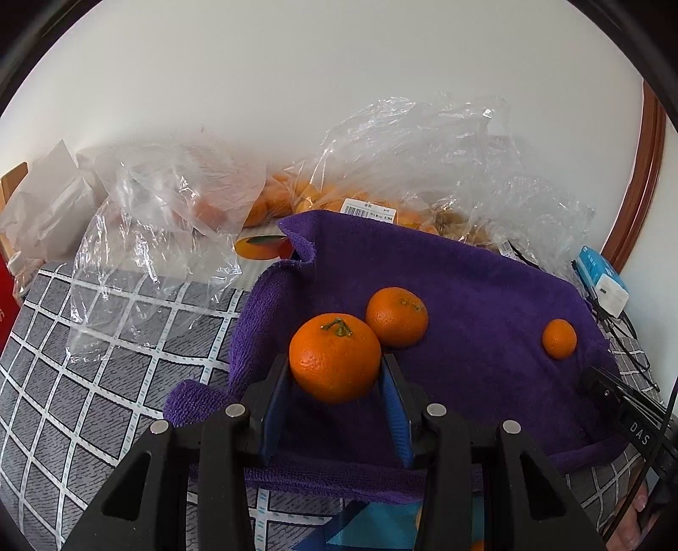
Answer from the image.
If a function returns true when its first argument is nearer the camera, does `check(the smaller orange located at (551, 337), the large orange located at (335, 352))` return true?
a) no b) yes
Answer: a)
Suppose the purple towel located at (481, 360) and a cup placed at the exact middle of the image trade positions. Which way does the purple towel located at (481, 360) travel, right or left?
a) right b) left
Answer: b)
Should a rope on the purple towel located at (481, 360) be pulled leftwards to centre it in the frame?
a) yes b) no
Answer: a)
If the smaller orange located at (551, 337) were nudged slightly to the right from the camera's view, would the smaller orange located at (551, 337) and the large orange located at (335, 352) end up further apart or closer together?
a) closer together b) further apart
Answer: b)
After a vertical flip (top swapped with bottom), which half of the image would the smaller orange located at (551, 337) be in, right or left?
a) left b) right
Answer: b)
